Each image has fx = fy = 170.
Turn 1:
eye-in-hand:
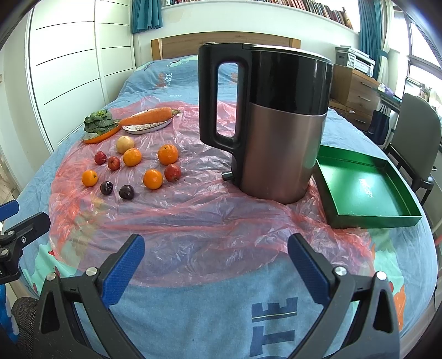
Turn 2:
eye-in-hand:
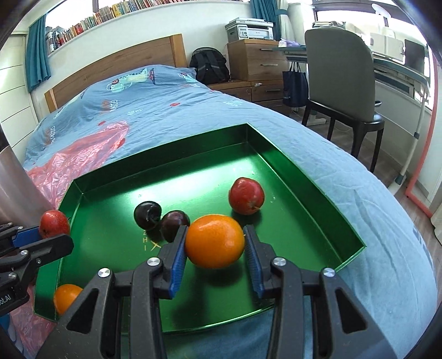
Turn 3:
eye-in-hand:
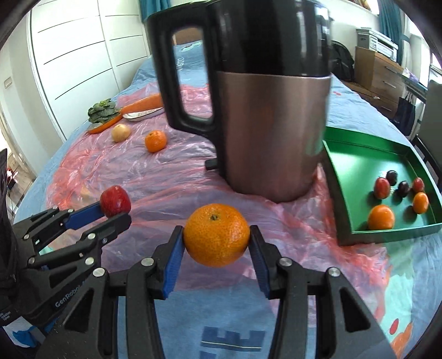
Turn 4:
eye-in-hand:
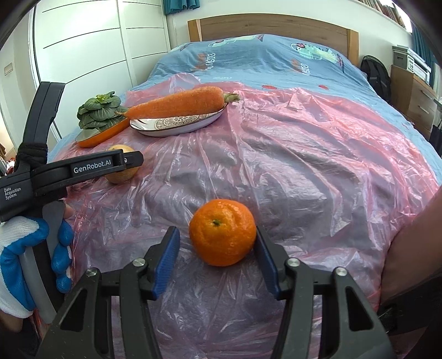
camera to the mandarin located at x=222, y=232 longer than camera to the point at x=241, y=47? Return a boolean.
false
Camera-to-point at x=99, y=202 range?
15.9 centimeters
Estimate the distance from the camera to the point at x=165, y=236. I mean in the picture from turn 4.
10.1 centimeters
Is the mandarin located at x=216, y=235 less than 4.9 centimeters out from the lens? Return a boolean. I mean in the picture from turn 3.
false
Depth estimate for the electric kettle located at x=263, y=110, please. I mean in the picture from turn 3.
13.7 centimeters
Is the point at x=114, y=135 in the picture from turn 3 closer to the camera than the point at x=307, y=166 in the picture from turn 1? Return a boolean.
false
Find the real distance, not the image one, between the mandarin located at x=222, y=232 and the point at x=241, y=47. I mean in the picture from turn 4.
103.1 centimeters
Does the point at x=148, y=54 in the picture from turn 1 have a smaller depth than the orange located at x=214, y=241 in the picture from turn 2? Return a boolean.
false
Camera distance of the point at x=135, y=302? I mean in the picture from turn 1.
15.8 centimeters
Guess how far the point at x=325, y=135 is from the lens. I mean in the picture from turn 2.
128.8 centimeters
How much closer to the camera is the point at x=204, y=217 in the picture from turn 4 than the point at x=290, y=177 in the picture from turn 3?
8.3 centimeters
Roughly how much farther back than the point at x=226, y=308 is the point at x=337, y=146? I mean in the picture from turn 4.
7.9 centimeters
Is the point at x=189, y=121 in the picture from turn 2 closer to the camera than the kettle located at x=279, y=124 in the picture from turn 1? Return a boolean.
false
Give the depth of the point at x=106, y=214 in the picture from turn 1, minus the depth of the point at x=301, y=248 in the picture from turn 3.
10.4 centimeters
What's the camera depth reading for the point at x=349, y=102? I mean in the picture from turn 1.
115.6 centimeters
